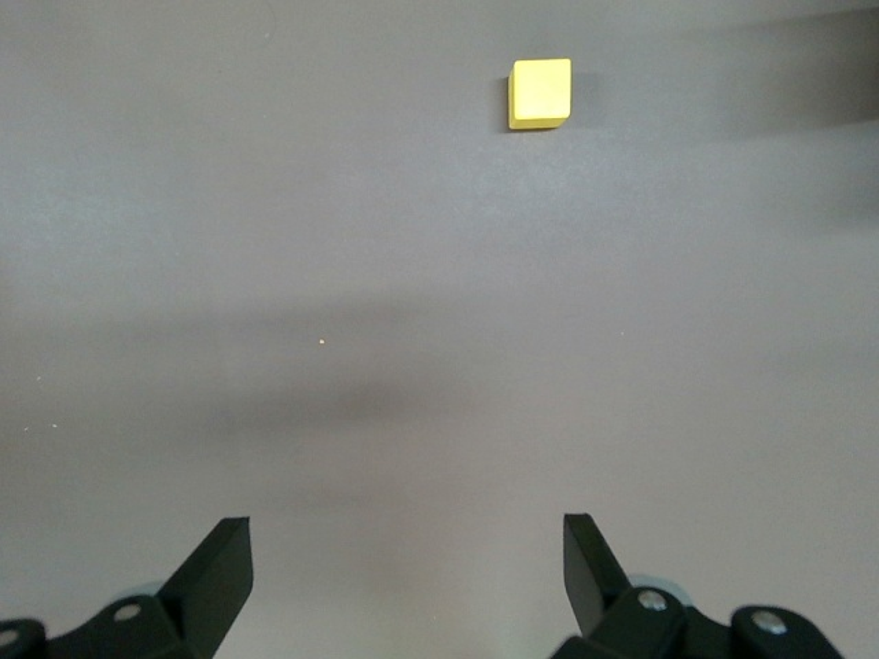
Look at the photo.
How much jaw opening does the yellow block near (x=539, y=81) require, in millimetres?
Roughly 54 mm.

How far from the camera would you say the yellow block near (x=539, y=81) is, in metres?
Roughly 0.463 m.

